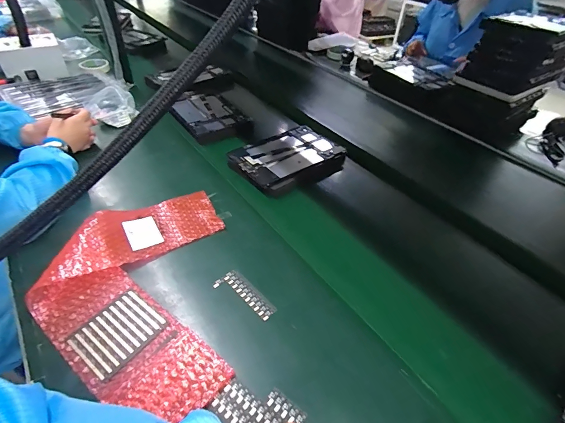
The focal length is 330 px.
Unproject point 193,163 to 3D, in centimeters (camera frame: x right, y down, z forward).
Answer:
(-19.2, -10.3, 70.4)

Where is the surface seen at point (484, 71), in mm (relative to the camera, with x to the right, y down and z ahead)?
(489, -340, 792)

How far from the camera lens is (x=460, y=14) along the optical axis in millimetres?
1137

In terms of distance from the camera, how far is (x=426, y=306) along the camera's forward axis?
45.4 centimetres

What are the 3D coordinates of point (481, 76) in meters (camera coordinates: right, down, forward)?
(0.488, -0.332, 0.802)

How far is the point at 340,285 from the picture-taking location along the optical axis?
0.500 meters

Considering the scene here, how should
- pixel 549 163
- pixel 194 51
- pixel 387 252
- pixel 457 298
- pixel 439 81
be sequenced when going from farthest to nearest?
1. pixel 194 51
2. pixel 439 81
3. pixel 549 163
4. pixel 387 252
5. pixel 457 298

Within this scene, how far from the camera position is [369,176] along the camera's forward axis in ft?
2.439

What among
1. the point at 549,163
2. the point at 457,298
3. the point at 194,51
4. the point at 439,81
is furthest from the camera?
the point at 194,51

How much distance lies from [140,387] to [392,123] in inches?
37.23

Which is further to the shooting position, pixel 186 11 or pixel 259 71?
pixel 186 11

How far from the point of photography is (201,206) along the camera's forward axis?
24.09 inches

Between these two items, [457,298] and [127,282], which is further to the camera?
[457,298]

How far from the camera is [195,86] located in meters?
0.989

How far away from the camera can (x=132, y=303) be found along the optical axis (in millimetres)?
464

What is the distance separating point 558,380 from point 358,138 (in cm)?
77.8

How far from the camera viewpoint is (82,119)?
70.2cm

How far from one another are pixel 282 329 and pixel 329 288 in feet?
0.320

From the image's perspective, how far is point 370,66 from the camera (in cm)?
113.3

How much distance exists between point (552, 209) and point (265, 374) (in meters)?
0.835

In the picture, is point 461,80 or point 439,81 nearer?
point 461,80

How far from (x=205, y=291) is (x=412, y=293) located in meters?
0.301

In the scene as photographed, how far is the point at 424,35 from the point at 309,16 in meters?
0.479
